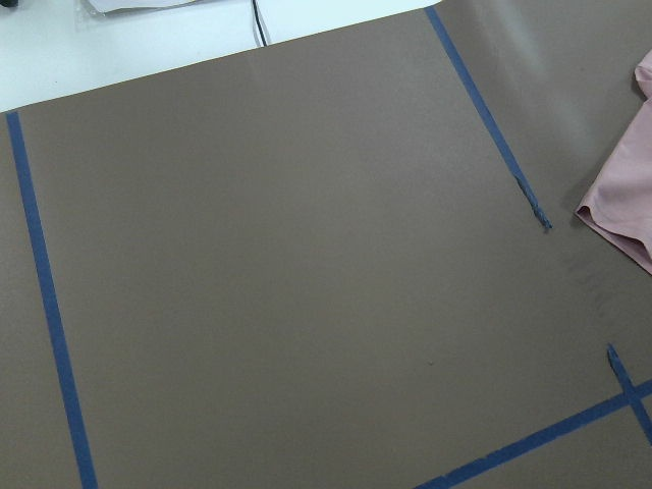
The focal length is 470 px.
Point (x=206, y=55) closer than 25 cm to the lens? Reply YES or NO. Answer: NO
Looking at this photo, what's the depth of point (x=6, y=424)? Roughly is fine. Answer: Roughly 33 cm
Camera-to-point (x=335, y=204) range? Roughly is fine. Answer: Roughly 40 cm
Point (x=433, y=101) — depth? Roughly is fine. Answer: Roughly 45 cm
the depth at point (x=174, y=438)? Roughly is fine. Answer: Roughly 34 cm
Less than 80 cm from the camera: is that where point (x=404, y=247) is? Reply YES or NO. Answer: YES
